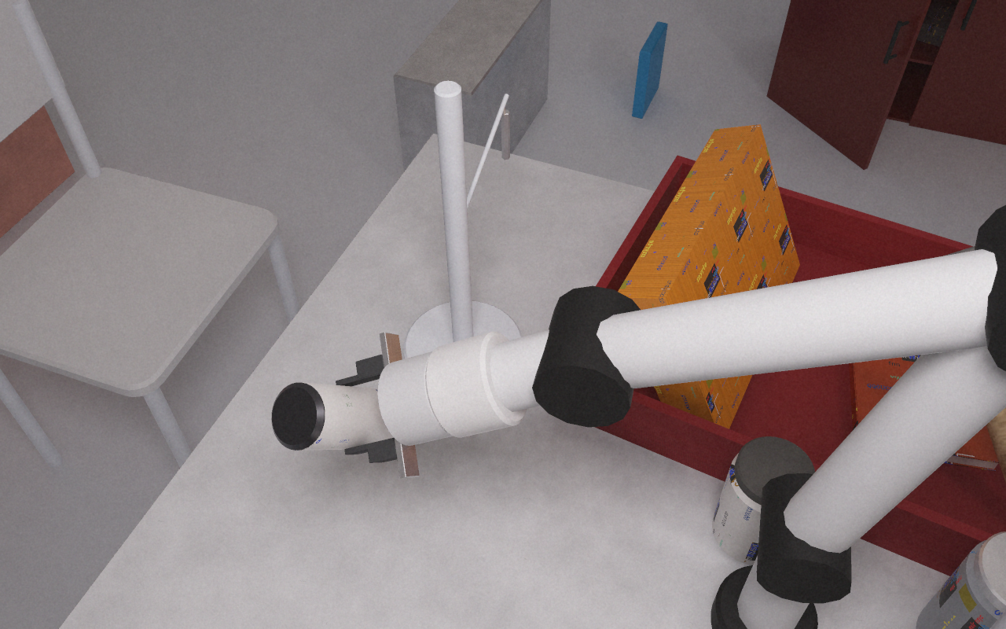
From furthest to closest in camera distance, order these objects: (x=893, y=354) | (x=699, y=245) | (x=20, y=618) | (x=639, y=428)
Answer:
(x=20, y=618), (x=639, y=428), (x=699, y=245), (x=893, y=354)

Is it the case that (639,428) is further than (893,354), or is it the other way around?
(639,428)

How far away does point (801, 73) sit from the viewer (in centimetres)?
249.0

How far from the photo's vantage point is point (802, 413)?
1.017 meters

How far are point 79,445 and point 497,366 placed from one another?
1500 mm

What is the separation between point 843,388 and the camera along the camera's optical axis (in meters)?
1.040

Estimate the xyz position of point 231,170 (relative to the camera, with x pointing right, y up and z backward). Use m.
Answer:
(-0.736, 0.391, -2.450)

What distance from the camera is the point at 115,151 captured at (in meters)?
2.506

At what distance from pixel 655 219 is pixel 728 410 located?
0.981 feet

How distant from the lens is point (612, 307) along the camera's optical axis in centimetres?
65.6

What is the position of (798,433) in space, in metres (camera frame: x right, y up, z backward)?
(0.326, -0.132, -1.000)

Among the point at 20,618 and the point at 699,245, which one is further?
the point at 20,618

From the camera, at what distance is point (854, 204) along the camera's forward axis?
234.1cm

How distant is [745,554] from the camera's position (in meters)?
0.884

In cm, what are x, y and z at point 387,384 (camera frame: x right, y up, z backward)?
(-9.1, -5.5, -71.0)

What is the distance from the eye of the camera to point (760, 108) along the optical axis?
261.7 centimetres

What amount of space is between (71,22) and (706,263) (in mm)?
2741

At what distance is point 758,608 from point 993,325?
1.342 feet

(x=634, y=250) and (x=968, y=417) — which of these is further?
(x=634, y=250)

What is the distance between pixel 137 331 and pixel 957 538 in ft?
3.970

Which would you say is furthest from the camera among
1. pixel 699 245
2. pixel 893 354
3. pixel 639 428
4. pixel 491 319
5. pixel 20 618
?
pixel 20 618

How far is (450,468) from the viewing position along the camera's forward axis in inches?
38.44

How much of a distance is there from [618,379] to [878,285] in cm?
18.2
